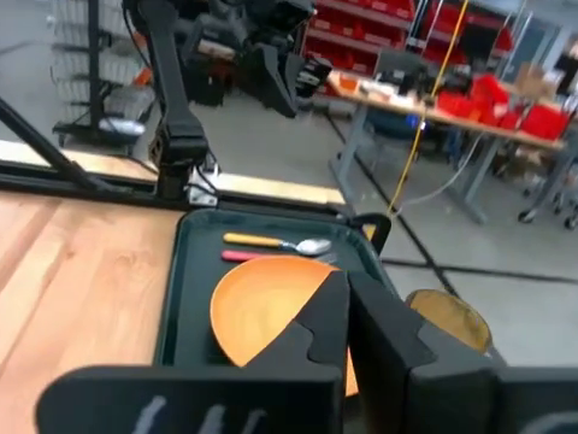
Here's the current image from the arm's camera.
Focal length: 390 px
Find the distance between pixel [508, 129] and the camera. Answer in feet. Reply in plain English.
The depth is 9.2 feet.
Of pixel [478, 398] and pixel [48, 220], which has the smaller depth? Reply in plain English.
Pixel [478, 398], by the look of it.
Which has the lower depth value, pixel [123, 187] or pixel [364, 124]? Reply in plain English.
Pixel [123, 187] is closer.
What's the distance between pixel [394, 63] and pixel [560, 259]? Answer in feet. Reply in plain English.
I get 6.6 feet.
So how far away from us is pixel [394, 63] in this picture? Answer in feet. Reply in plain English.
It's about 9.8 feet away.
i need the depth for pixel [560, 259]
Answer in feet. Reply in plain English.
Depth: 9.7 feet.
